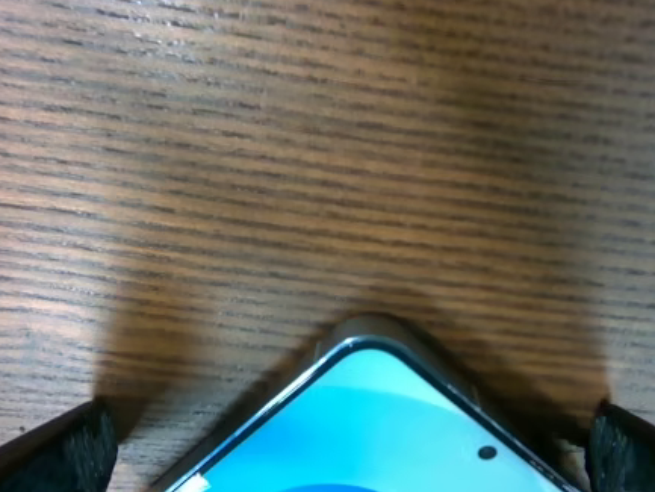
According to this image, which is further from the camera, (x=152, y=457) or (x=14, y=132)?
(x=152, y=457)

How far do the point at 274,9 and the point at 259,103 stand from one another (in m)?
0.01

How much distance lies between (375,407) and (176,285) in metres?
0.04

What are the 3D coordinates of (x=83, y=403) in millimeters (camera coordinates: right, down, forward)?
(-48, 31, 99)

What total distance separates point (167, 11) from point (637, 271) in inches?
3.25

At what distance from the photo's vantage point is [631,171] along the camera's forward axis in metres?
0.07

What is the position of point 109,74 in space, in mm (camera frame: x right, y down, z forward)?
(-31, -24, 71)

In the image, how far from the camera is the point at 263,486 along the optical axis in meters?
0.10

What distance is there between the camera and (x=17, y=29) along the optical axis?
70mm

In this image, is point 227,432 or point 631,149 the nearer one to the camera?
point 631,149

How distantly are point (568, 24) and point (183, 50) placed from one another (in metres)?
0.05

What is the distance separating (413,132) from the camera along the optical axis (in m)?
0.07

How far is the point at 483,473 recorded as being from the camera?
0.09 meters

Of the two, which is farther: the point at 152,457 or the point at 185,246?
the point at 152,457

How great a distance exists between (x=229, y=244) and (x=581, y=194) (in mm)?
57

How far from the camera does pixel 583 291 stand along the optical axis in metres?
0.08

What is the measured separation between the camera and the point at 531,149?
0.07 m

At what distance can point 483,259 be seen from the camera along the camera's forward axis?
8.0 centimetres

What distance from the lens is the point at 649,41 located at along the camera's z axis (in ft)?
0.21

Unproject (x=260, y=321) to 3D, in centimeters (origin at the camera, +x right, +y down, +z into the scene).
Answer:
(-1.2, 1.3, 8.8)

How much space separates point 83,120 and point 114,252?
22mm
